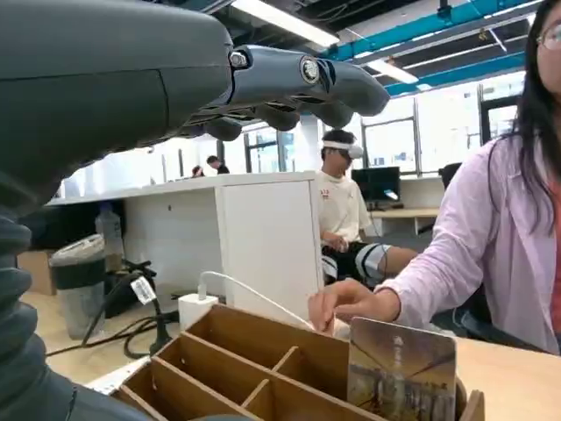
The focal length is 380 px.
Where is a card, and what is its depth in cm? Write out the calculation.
Position in the image: (401, 369)
Endpoints: (348, 368), (455, 374)
Span in the image = sqrt((455 - 348)^2 + (374 - 368)^2) = 107 px
Actual span ≈ 5.3 cm
Distance from the camera = focal length * actual span / span in the image = 380 * 5.3 / 107 = 18.8 cm
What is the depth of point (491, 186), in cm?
64.8
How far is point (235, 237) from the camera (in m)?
0.520
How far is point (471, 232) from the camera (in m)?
0.636
